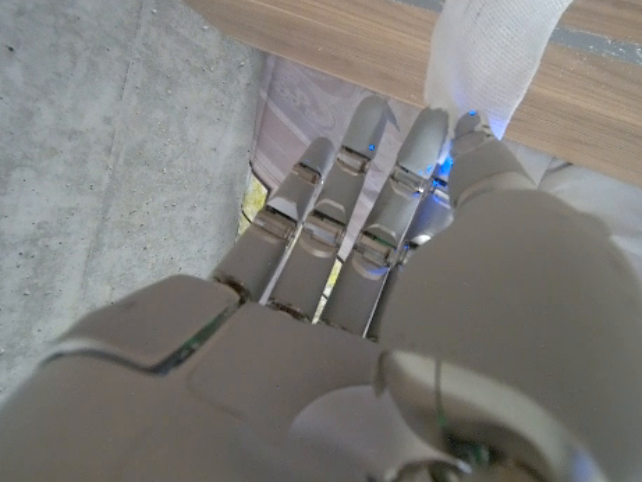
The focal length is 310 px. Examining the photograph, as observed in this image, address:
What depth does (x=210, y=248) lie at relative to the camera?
77.9cm

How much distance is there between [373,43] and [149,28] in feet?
1.130

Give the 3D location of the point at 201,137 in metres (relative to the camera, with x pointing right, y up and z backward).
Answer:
(-0.225, 0.182, -0.628)

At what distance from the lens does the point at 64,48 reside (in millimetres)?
411

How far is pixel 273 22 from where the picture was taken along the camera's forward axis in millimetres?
408

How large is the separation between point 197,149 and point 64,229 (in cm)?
24.4

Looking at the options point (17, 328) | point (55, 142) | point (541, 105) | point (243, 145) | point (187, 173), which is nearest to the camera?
point (541, 105)

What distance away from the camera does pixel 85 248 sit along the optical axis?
1.722ft

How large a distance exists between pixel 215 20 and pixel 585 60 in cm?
51.0

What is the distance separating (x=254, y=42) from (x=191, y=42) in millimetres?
99

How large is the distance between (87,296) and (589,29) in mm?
698

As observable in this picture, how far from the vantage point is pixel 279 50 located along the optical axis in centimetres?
51.6

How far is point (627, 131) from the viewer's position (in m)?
0.255

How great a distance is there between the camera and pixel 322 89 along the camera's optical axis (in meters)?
0.521

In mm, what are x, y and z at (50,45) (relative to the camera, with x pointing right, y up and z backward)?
(-308, 207, -400)

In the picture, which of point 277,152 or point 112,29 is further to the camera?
point 277,152

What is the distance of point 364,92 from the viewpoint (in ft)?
1.618

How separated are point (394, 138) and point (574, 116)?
0.814ft

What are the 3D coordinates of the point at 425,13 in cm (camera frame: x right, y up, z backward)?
(8.1, 16.1, -23.7)

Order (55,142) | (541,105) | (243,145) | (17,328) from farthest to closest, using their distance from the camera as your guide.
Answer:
(243,145), (17,328), (55,142), (541,105)

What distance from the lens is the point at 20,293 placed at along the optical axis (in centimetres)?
47.1

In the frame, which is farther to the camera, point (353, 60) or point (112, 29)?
point (112, 29)

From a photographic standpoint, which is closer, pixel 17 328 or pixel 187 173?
pixel 17 328
